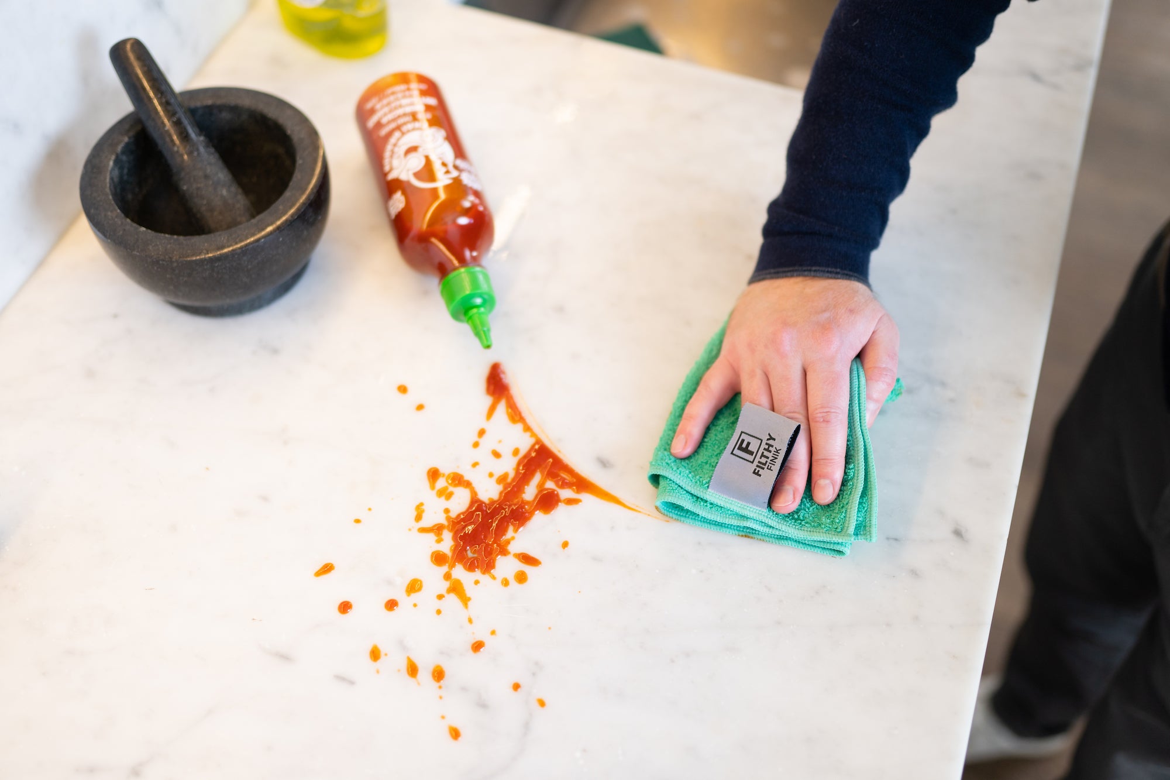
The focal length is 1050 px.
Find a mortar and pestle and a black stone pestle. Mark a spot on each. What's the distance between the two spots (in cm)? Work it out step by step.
Mortar and pestle: at (205, 190), depth: about 67.4 cm
Black stone pestle: at (180, 141), depth: about 66.1 cm
Offset in the image plane: about 3.1 cm
Depth offset = 67.4 - 66.1 = 1.3 cm
Straight-line distance = sqrt(offset in the image plane^2 + depth offset^2) = sqrt(3.1^2 + 1.3^2) = 3.4 cm
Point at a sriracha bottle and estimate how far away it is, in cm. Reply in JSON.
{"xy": [429, 192], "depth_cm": 70.4}
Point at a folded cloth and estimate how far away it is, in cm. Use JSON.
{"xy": [750, 519], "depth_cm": 62.8}
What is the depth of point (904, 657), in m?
0.601
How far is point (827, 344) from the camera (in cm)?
65.8
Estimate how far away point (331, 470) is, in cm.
65.6
